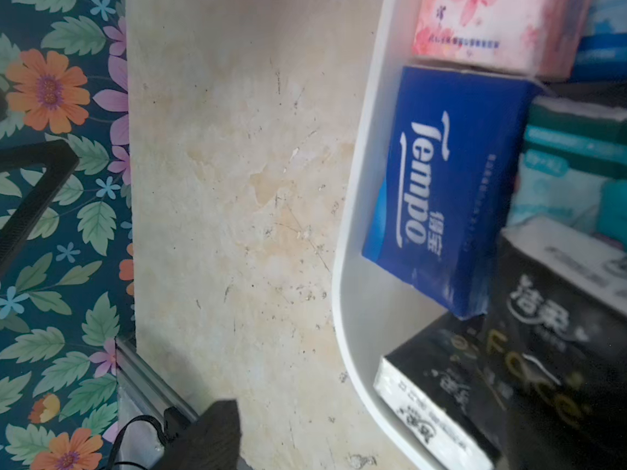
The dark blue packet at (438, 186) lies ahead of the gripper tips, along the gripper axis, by 5 cm.
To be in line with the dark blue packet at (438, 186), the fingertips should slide 3 cm right.
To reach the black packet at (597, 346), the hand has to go right.
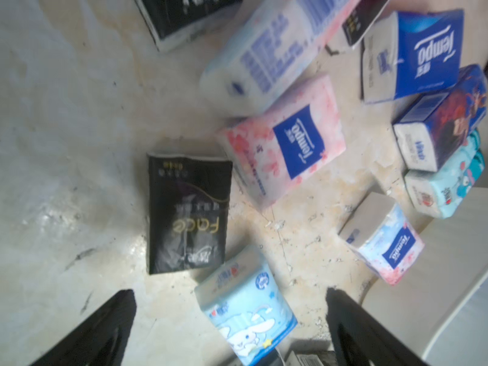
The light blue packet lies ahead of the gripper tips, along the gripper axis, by 2 cm.
